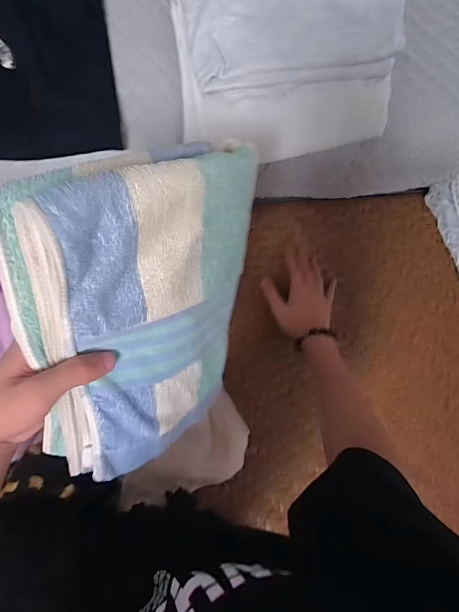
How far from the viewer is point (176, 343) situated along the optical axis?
29.3 cm

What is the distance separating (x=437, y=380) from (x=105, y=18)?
2.500 feet

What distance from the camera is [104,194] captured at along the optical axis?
0.204 m

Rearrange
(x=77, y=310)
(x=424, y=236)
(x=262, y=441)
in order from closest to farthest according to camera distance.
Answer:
(x=77, y=310)
(x=262, y=441)
(x=424, y=236)

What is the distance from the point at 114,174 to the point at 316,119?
1.177ft

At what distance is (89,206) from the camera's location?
0.649 feet

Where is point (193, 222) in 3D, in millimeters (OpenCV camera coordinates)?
(-25, -56, 252)

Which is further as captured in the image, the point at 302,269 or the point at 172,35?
the point at 302,269

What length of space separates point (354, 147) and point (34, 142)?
1.342ft

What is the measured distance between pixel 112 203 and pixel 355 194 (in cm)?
55.7

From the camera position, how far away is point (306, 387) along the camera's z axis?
653 mm

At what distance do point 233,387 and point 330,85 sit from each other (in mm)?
448

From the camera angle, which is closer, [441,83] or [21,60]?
[21,60]

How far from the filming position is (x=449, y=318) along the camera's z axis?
2.383 feet

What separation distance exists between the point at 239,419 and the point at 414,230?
0.468 metres

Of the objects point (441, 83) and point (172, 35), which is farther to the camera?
point (441, 83)

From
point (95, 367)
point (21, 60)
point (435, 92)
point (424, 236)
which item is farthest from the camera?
point (424, 236)

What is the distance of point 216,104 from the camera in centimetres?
46.2

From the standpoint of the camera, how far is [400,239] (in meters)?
0.707

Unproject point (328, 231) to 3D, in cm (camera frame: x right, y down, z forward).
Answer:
(17.2, -13.1, 68.4)

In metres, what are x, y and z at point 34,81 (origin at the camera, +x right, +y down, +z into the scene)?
(-0.222, -0.255, 0.416)

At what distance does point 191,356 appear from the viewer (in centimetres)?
31.1

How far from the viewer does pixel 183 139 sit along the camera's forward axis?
464 mm
